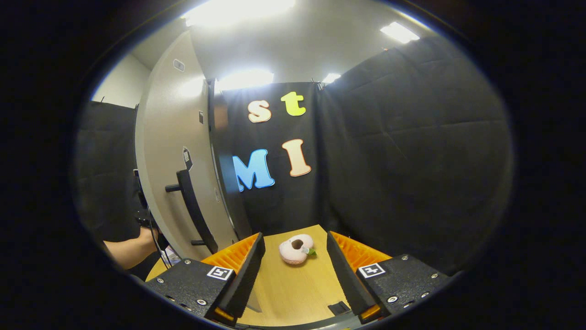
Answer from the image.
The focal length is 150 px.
Q1. Range to the open door near <169, 151>? Measure in cm.
A1. 15.8

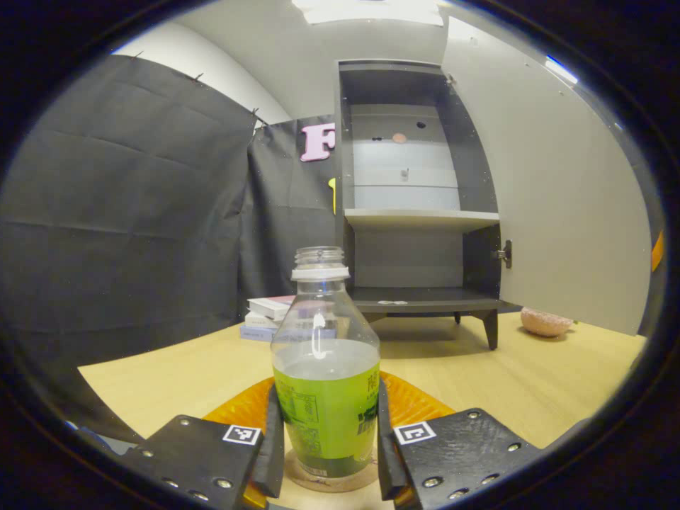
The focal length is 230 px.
Q2. Range to the bottle near <326, 397>? Measure in cm.
A2. 8.5

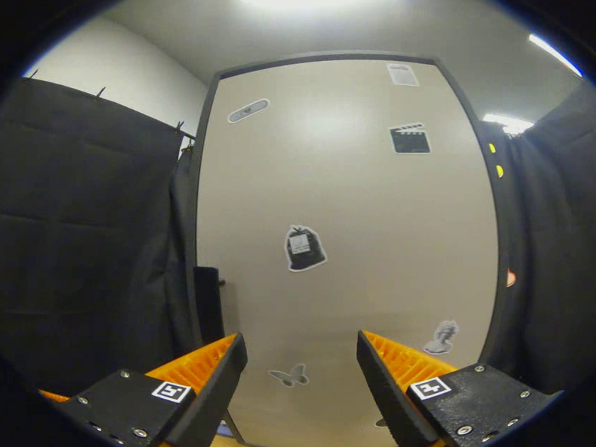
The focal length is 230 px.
Q3. Range to the handle near <208, 302>? Measure in cm.
A3. 21.4

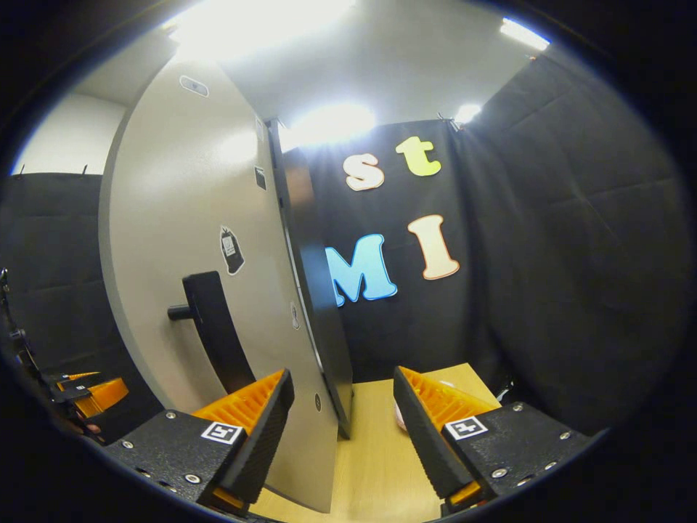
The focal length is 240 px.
Q4. Range to pixel <388, 330>? Measure in cm.
A4. 92.3

